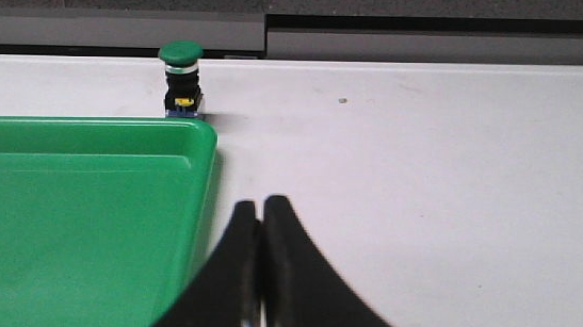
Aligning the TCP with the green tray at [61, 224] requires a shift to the left.
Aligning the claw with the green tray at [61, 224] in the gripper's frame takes 0.141 meters to the left and 0.144 meters down.
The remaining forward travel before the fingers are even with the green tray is 0.219 meters.
